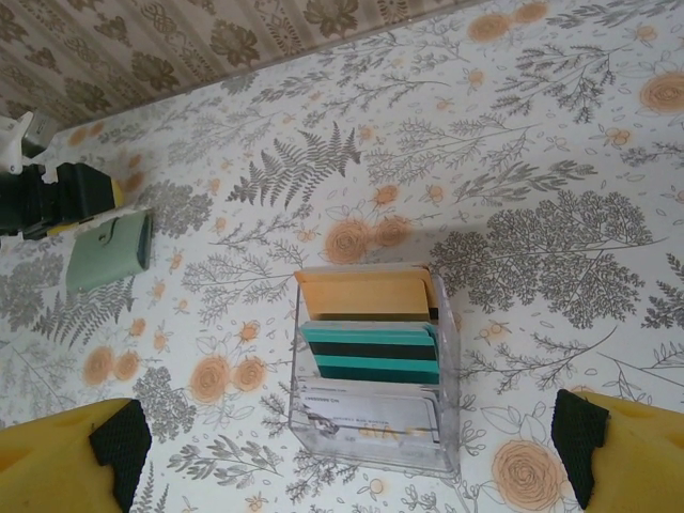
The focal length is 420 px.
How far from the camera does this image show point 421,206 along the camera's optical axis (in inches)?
14.28

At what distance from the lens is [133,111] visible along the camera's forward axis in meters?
0.619

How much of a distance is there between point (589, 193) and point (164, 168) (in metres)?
0.474

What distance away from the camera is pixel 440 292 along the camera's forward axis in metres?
0.268

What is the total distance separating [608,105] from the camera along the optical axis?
337 millimetres

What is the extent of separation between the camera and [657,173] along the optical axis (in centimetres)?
30.0

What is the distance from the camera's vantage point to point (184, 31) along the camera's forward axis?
0.535m

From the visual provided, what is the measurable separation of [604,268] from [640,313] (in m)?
0.036

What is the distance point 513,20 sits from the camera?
0.413 m

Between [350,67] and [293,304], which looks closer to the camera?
[293,304]

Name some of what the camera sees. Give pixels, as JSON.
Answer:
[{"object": "clear stand", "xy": [449, 353]}]

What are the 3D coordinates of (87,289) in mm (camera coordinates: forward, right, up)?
(479, -299, -38)

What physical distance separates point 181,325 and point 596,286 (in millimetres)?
360

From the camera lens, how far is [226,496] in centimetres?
31.9

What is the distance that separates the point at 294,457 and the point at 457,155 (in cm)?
28.4

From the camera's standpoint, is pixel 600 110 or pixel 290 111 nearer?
pixel 600 110

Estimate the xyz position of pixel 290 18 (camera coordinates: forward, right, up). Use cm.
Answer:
(50.8, -6.8, 29.1)

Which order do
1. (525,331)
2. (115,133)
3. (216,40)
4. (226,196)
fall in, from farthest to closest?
(115,133) > (216,40) > (226,196) > (525,331)
